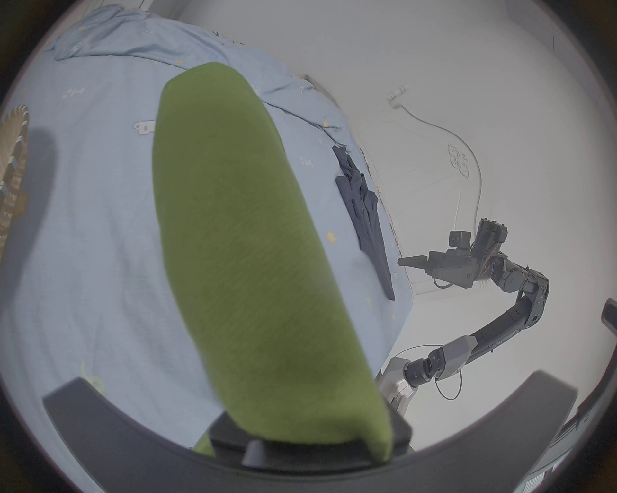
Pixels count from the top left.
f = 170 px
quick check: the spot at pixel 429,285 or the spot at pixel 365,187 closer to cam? The spot at pixel 365,187 is the nearer one.
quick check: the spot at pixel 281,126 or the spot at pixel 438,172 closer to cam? The spot at pixel 281,126 is the nearer one.
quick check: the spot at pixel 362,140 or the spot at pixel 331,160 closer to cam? The spot at pixel 331,160 is the nearer one.
